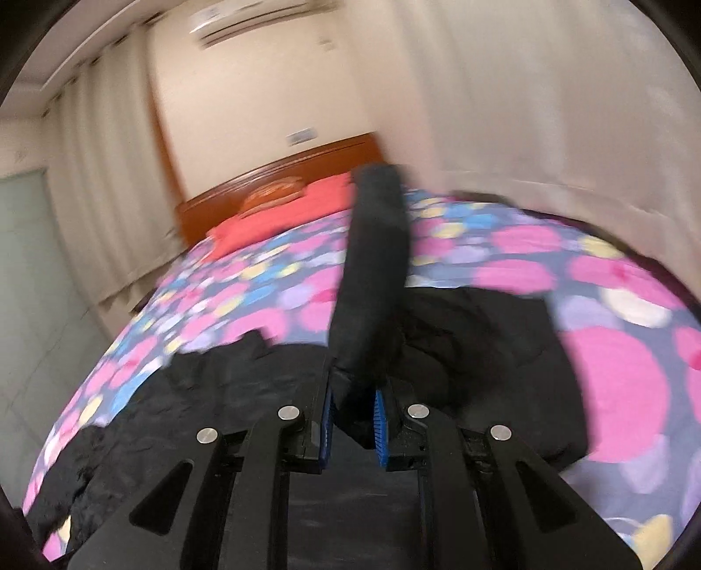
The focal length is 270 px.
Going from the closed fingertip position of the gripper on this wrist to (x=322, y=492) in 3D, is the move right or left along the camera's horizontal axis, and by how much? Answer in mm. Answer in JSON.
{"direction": "left", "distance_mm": 27}

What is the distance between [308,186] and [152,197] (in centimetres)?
112.0

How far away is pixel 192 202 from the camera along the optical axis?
1467 millimetres

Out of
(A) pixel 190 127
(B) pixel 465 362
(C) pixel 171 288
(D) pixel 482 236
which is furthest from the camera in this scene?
(A) pixel 190 127

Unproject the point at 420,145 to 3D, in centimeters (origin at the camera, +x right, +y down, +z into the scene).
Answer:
(28.9, -63.2, 100.4)

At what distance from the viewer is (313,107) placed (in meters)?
1.412

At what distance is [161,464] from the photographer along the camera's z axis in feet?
0.716

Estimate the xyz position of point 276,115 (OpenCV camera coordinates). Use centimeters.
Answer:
(-49.0, -113.1, 139.5)

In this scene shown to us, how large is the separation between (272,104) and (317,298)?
1558 millimetres

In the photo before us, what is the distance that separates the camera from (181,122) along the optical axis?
4.122 ft

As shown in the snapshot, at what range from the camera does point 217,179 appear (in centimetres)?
149.5

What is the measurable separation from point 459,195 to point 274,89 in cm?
140.3

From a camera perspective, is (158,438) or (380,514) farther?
(158,438)

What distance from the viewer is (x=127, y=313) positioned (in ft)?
5.515

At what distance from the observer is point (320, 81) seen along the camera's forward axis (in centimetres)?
133.6

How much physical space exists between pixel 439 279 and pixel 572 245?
280mm

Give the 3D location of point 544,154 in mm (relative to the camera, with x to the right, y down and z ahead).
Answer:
(390, -283, 389)

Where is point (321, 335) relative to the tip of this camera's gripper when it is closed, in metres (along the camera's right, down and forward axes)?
(-0.049, 0.026, 0.265)

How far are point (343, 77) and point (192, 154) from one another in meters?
1.115

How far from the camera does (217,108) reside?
50.41 inches

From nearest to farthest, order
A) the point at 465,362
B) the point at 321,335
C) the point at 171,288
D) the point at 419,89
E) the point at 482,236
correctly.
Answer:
the point at 465,362 → the point at 321,335 → the point at 482,236 → the point at 419,89 → the point at 171,288

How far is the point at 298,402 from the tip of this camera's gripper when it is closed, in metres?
0.043

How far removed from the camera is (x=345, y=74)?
1331 mm

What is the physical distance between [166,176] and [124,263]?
0.728 meters

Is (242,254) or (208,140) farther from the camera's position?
(208,140)

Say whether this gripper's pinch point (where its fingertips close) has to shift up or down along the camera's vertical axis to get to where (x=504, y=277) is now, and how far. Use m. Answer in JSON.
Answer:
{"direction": "up", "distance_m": 0.061}
